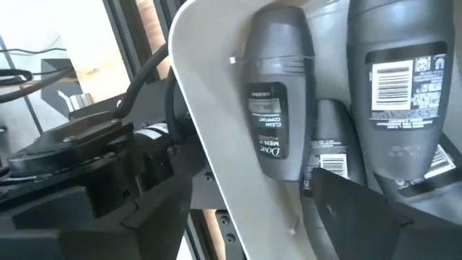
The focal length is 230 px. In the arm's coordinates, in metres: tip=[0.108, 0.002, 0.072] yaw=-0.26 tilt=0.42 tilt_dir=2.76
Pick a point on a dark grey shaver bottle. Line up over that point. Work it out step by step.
Dark grey shaver bottle: pixel (279, 86)
Where the gripper would land: (274, 147)
Error right in the image ≈ 0.002 m
Error up in the image ≈ 0.037 m
Image right, in the arm's axes = (cos(yaw), sin(yaw)) = (cos(-0.26), sin(-0.26)) = (0.966, -0.257)
Image up, in the arm's axes = (-sin(yaw), cos(yaw)) = (0.257, 0.966)
Move = error right * image right + error up * image up = 0.002 * (0.966, -0.257) + 0.037 * (0.257, 0.966) = (0.011, 0.035) m
Target = tip + move = (0.108, 0.002) + (0.011, 0.035) = (0.119, 0.037) m
Distance to move = sqrt(0.011^2 + 0.035^2) = 0.037 m
Lined up to begin with (within 0.02 m)? 0.037 >= 0.02, so no
